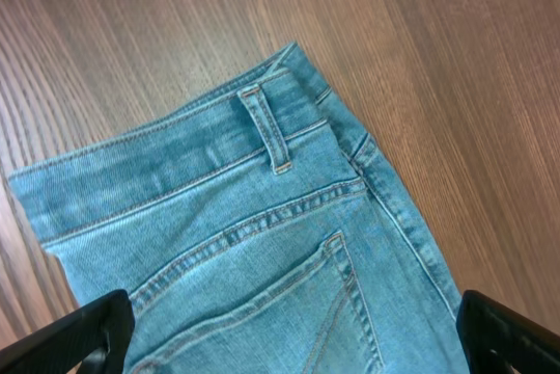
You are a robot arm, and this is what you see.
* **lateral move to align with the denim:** left: 4.0 centimetres
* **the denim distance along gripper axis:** 11.4 centimetres
